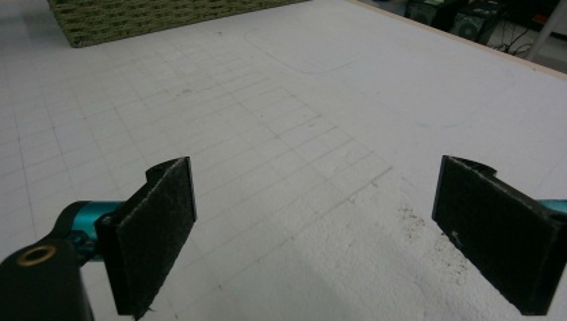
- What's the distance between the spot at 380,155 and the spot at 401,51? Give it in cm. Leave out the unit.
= 20.1
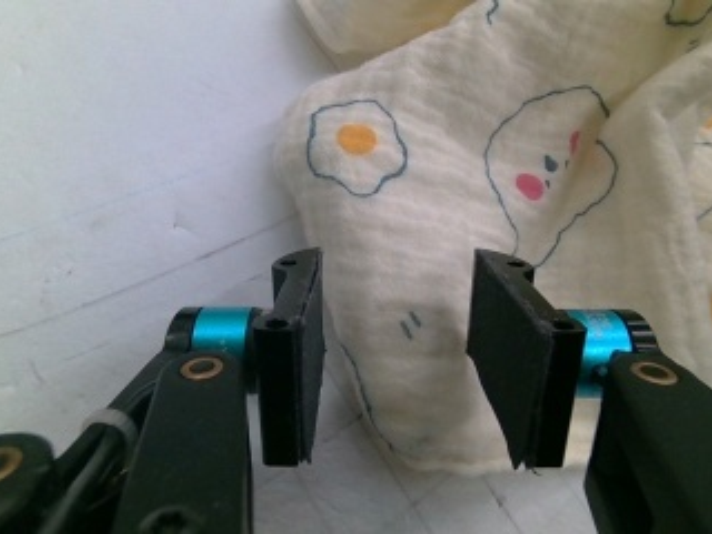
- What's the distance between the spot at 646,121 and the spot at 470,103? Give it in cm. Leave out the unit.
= 4.6
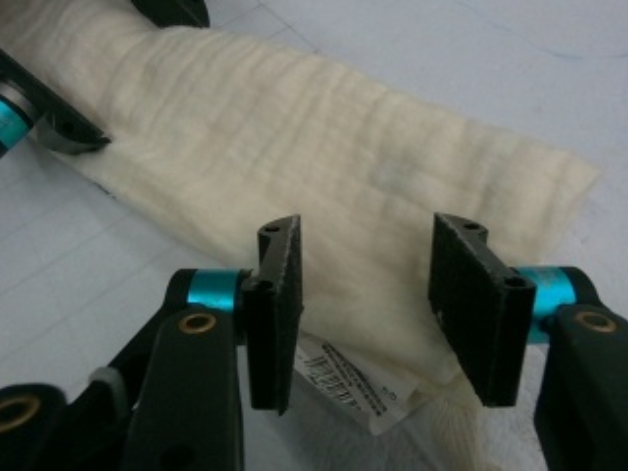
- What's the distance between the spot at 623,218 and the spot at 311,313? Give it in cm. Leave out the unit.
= 9.3
